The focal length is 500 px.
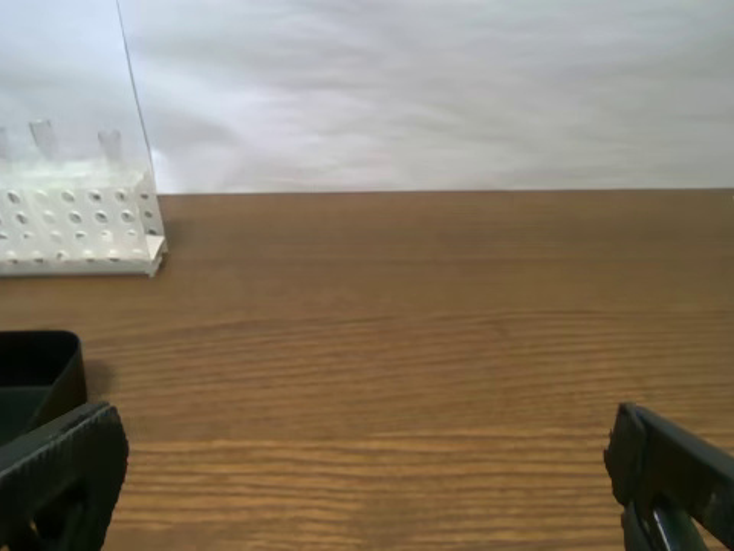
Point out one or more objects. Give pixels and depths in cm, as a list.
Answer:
- pale wall (491,92): 57.5 cm
- rack (43,227): 42.7 cm

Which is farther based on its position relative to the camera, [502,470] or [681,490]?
[502,470]

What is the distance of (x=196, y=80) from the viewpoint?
21.52 inches

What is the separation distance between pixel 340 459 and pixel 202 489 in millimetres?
77

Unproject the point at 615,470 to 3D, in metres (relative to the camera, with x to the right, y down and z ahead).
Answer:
(0.046, 0.036, 0.091)

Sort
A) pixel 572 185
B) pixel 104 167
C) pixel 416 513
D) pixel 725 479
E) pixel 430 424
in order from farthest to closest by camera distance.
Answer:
pixel 572 185 → pixel 104 167 → pixel 430 424 → pixel 416 513 → pixel 725 479

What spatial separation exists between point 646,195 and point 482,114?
0.800ft

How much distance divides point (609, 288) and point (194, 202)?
459 mm

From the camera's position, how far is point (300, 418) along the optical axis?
31.6 cm

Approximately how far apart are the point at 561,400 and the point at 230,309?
264 mm

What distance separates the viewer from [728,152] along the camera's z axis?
2.094 ft

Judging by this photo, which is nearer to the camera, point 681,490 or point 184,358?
point 681,490

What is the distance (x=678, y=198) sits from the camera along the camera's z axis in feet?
2.088

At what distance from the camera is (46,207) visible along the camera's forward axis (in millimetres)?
417

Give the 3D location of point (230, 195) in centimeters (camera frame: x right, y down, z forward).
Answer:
(-16.8, -9.8, 61.3)

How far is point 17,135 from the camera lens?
0.565 m

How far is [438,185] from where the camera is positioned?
63.7 cm

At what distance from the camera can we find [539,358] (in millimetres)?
370
